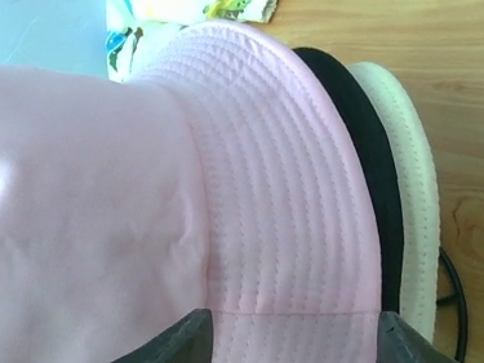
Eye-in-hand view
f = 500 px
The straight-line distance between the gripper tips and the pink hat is 2.9 inches.
